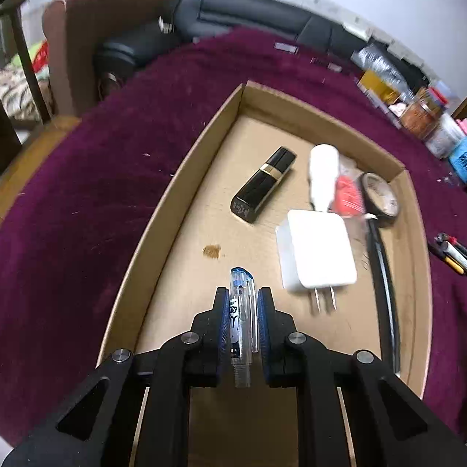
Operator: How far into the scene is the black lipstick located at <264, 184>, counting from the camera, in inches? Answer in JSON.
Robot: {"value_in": 6.0}
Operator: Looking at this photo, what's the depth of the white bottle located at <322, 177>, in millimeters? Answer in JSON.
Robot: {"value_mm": 168}
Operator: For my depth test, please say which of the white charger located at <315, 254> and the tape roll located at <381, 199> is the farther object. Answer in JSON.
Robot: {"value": "tape roll"}
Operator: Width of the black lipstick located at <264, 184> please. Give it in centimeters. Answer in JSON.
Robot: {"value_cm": 1.8}
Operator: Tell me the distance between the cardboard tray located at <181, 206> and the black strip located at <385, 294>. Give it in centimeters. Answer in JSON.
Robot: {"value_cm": 16.5}
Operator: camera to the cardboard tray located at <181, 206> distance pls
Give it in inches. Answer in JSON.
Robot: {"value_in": 5.4}
